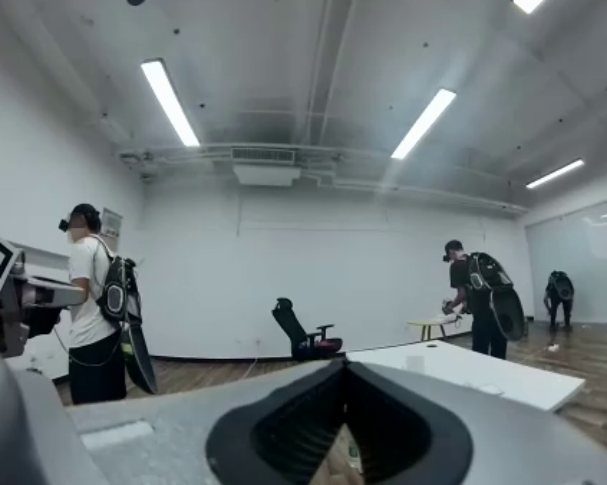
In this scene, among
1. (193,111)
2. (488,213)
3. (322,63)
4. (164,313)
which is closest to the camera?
(322,63)

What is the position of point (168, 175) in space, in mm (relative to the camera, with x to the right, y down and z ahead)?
(-2250, -1113, 3422)

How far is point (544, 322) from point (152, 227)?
7.229m

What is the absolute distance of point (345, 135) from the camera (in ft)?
10.094

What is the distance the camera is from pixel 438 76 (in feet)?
6.207

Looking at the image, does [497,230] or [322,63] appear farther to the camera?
[497,230]

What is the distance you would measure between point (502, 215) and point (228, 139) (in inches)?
212.98

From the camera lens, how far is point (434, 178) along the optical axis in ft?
11.342

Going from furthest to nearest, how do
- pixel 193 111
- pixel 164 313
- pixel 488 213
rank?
pixel 488 213
pixel 164 313
pixel 193 111

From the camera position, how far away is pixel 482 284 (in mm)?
1298

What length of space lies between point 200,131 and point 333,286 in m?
2.864

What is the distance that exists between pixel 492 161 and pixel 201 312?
570.0 cm

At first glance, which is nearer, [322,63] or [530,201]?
[322,63]

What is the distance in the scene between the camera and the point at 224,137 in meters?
2.945

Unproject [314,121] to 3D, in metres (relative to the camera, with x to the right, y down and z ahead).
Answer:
(0.106, -1.591, 2.704)

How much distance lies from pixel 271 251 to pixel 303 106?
77.48 inches

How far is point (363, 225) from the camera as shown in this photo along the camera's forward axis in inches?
132.03

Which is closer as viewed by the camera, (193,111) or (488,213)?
(193,111)

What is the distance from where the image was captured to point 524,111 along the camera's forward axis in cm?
188.1

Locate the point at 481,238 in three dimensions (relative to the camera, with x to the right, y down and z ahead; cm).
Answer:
(342.0, -13.8, 336.5)

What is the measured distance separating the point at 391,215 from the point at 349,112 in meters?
1.730

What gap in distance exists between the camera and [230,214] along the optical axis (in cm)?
332.9

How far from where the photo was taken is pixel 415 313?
3.042 metres
